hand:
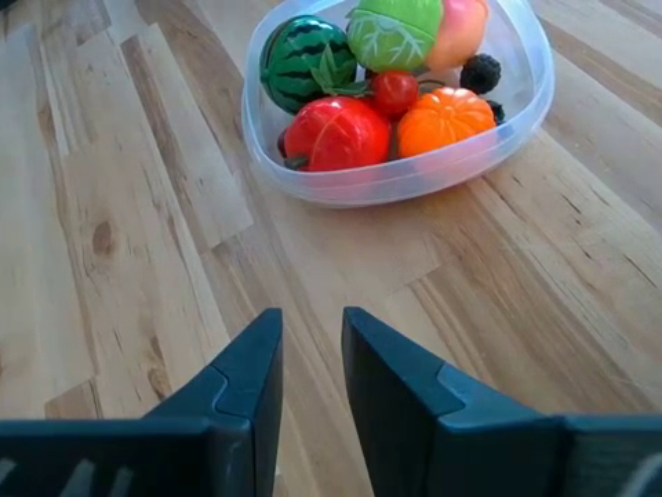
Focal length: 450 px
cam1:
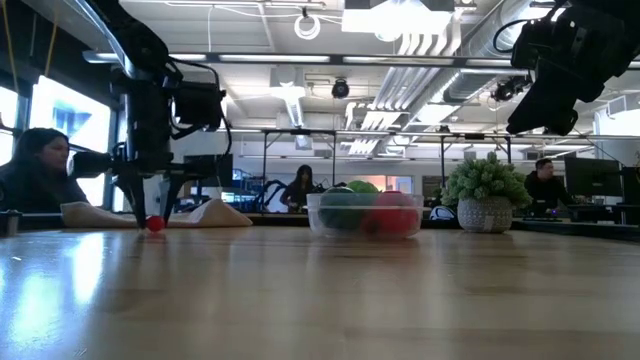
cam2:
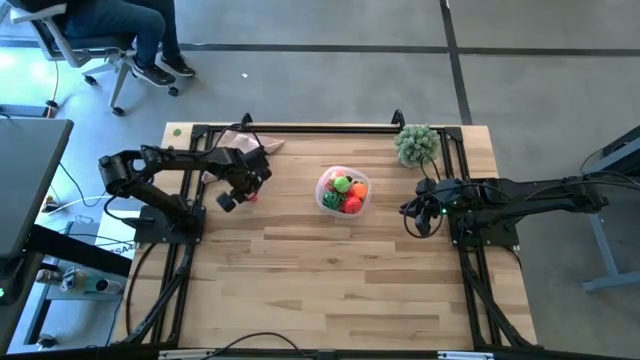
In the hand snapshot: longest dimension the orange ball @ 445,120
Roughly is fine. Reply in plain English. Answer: End to end, the orange ball @ 445,120 spans about 52 mm.
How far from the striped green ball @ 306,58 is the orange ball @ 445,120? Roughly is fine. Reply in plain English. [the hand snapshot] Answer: The orange ball @ 445,120 and the striped green ball @ 306,58 are 92 mm apart.
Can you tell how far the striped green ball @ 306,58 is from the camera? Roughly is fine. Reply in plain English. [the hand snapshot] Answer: The range from the camera to the striped green ball @ 306,58 is 276 mm.
